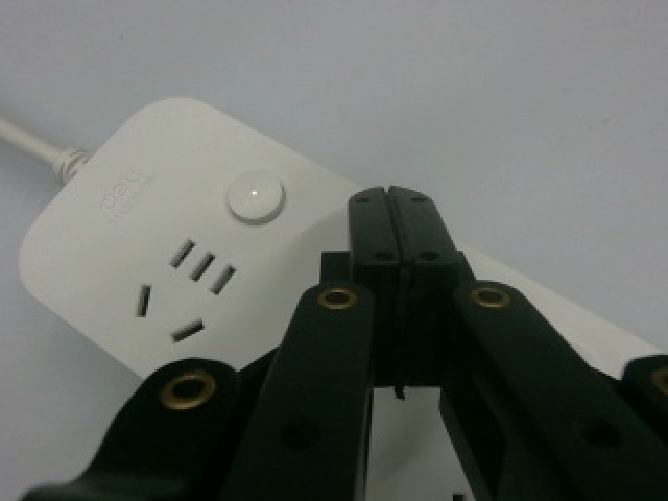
- Could you estimate how far the strip @ 155,261 is from the camera?
- 11.5cm
- Can you tell if the spot at 539,322 is closer to the camera than the spot at 264,320?
- yes
- Range to the spot at 241,366?
- 10.5cm
- Estimate the camera's range to the spot at 428,368.
- 8.5cm
